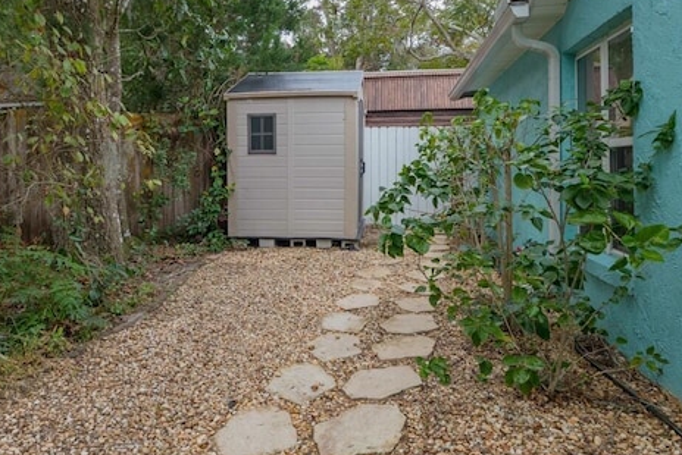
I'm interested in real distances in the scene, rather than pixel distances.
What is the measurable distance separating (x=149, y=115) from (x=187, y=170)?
2.83 ft

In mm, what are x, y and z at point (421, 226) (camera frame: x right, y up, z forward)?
(408, 8, 2435)

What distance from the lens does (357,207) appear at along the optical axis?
21.3 ft

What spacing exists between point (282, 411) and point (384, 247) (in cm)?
91

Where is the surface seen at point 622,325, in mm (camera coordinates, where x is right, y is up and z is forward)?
(1557, -536, 2659)

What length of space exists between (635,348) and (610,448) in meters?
0.85

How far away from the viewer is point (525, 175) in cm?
197

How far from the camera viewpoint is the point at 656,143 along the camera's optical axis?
7.04 feet

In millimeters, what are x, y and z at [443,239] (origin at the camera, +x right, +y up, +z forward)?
(1464, -167, 6861)

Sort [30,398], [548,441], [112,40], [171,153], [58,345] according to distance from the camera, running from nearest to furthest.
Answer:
[548,441] → [30,398] → [58,345] → [112,40] → [171,153]

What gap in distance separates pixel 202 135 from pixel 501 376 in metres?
5.16

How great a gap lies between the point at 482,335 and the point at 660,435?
0.76 m

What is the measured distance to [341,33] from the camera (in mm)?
15096

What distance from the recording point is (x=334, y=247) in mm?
6358

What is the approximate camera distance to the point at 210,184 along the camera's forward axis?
257 inches

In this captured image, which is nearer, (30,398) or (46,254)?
(30,398)

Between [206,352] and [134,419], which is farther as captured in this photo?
[206,352]

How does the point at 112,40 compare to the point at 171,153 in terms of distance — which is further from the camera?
the point at 171,153

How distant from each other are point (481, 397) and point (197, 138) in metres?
5.23

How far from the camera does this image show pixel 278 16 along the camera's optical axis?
7281mm

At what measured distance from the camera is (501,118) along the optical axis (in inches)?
93.7

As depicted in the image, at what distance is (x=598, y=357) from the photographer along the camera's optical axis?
106 inches

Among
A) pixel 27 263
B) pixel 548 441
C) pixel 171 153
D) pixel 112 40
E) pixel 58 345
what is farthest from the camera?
pixel 171 153
